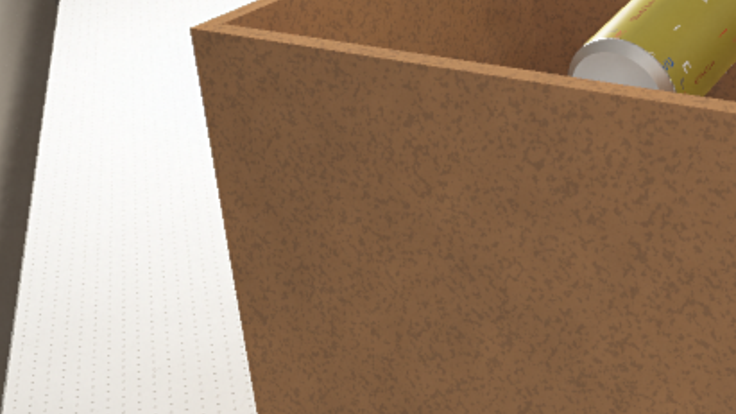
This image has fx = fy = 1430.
- Distance from camera to the can at (695, 13): does it exceed 0.5 m? Answer yes or no.
= yes
- Distance from camera to the point at (631, 61): does it exceed 0.3 m? Answer yes or no.
= yes
- Distance from camera to the point at (505, 47): does it exceed 0.56 m? Answer yes or no.
= yes
- Distance from camera to the point at (183, 138): does it exceed 2 m? Answer yes or no.
= no
- Distance from camera to the point at (643, 0): does it exceed 0.26 m? Answer yes or no.
= yes
- Distance from camera to the point at (455, 389): does it exceed 1.4 m? Answer yes or no.
= no
